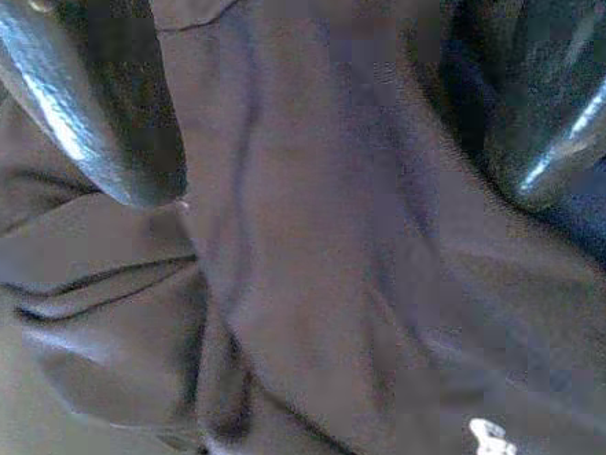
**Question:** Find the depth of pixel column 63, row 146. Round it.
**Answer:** 3 inches

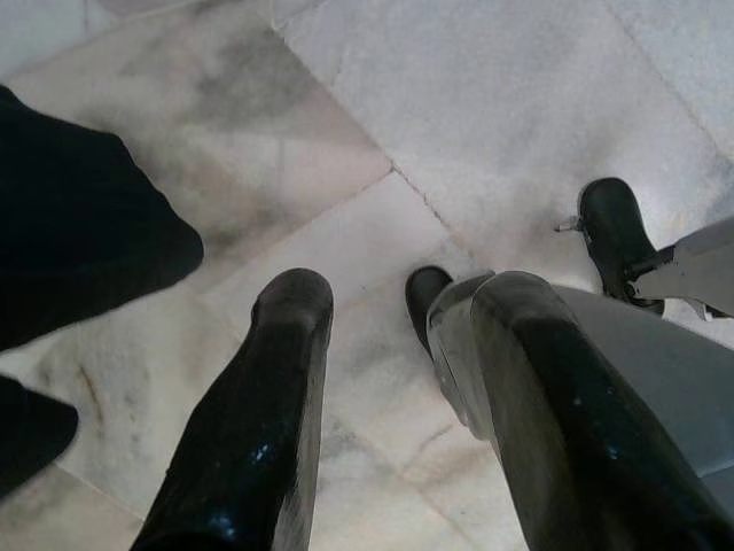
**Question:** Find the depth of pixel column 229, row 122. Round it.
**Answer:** 23 inches

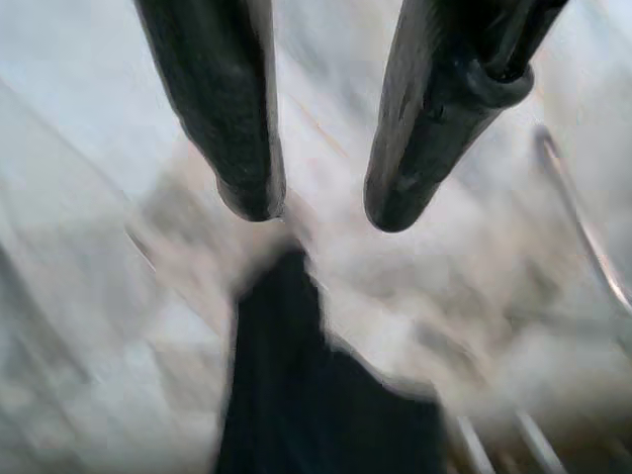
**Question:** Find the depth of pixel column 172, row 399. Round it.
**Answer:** 38 inches

